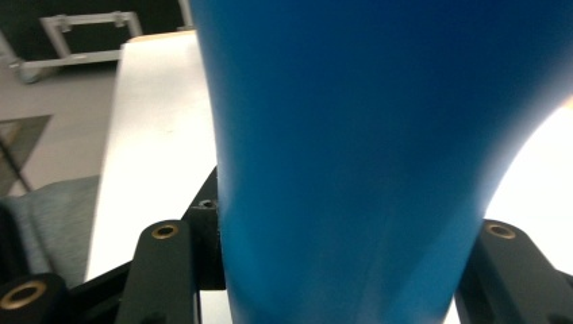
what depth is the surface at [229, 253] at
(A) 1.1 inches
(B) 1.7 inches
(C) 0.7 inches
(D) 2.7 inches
D
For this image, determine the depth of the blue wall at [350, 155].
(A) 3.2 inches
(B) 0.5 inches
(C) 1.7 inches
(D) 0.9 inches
C
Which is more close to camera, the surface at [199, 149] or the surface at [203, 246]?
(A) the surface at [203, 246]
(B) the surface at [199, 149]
A
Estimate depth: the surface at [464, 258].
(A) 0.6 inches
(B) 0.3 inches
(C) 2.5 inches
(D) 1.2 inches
C
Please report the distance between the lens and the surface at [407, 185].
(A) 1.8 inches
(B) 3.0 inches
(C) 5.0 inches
A
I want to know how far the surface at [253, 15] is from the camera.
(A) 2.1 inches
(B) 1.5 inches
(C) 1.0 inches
B
